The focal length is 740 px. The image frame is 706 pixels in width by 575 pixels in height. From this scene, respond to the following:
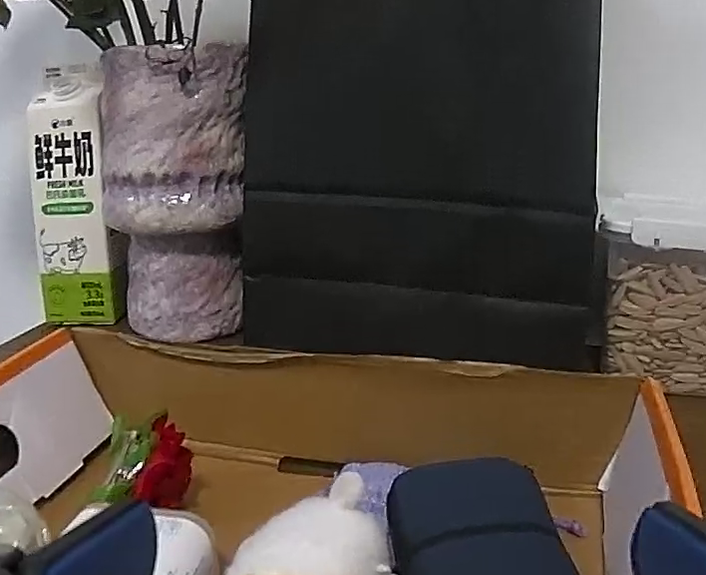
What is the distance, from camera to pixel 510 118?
47.2cm

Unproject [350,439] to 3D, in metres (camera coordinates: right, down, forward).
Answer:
(-0.002, 0.082, 0.395)

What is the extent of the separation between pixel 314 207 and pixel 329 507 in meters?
0.301

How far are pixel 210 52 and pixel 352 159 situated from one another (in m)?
0.143

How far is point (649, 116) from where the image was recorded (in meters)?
0.547

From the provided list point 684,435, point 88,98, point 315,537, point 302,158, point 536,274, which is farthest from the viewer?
point 88,98

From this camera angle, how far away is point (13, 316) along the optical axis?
817 mm

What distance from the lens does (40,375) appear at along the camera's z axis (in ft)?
1.269

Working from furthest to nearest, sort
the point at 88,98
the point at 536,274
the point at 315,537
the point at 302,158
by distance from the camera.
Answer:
the point at 88,98 > the point at 302,158 > the point at 536,274 > the point at 315,537

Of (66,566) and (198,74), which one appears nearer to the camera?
(66,566)

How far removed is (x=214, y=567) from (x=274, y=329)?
301mm

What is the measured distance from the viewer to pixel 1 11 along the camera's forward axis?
0.518 m

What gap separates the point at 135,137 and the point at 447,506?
1.258 feet

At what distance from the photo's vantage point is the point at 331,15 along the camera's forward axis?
0.500 metres

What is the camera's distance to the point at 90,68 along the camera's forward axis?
621 millimetres

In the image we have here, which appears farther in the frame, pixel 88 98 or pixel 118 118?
pixel 88 98

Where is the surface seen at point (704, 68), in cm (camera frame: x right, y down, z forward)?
(27.3, -17.7, 52.1)

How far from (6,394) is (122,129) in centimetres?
26.5

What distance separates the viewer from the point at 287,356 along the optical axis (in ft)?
1.281

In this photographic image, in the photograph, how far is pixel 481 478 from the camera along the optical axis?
325 mm

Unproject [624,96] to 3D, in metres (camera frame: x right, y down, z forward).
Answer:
(0.213, -0.154, 0.548)

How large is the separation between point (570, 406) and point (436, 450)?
75 mm
